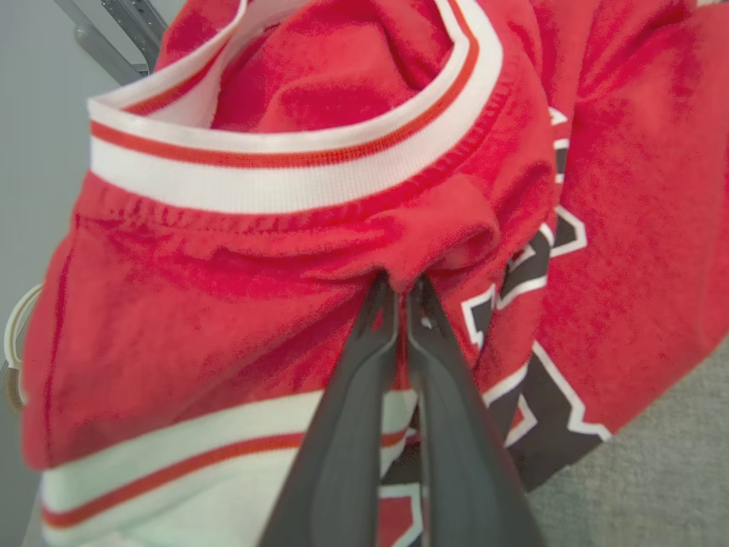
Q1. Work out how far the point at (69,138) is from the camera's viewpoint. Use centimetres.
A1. Approx. 63.7 centimetres.

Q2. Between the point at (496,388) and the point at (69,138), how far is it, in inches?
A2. Approx. 31.6 inches.

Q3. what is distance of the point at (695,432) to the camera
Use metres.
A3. Approx. 0.097 metres.

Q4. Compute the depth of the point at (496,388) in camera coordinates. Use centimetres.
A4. Approx. 10.2 centimetres.

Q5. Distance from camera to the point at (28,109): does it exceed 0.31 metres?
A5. Yes.

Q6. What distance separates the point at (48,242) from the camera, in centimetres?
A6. Approx. 63.4 centimetres.

